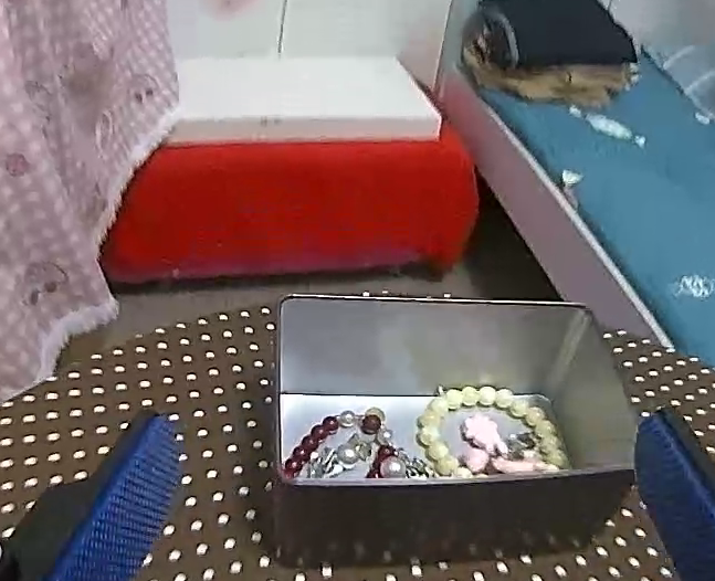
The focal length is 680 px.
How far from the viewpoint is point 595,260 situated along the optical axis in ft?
3.321

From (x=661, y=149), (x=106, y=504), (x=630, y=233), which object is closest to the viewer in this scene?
(x=106, y=504)

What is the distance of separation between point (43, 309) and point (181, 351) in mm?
488

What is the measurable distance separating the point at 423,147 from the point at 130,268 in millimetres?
616

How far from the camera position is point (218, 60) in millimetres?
1393

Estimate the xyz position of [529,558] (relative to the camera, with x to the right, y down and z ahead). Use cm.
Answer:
(7.3, 11.9, 27.8)

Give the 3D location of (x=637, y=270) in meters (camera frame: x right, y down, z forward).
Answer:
(0.409, -0.026, 0.946)

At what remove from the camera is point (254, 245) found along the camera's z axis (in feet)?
4.340

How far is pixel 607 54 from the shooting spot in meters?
1.300

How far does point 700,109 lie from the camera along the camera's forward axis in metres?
1.435

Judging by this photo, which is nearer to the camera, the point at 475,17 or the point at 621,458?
the point at 621,458

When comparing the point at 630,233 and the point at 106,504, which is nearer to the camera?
the point at 106,504

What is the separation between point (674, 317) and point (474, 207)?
618 millimetres

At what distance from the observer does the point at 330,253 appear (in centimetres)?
138.7

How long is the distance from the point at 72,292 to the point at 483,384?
1.934ft

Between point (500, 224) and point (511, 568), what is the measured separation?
142.6 centimetres

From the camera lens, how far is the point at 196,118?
1.181m

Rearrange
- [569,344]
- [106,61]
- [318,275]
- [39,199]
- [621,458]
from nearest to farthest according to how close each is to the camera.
[621,458] → [569,344] → [39,199] → [106,61] → [318,275]

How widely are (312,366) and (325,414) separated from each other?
2.5 centimetres

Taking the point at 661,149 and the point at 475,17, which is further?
the point at 475,17

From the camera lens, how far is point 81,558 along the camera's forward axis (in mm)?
85

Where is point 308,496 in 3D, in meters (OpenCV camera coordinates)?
(-0.018, 0.072, 0.231)

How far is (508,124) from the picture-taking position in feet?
4.182
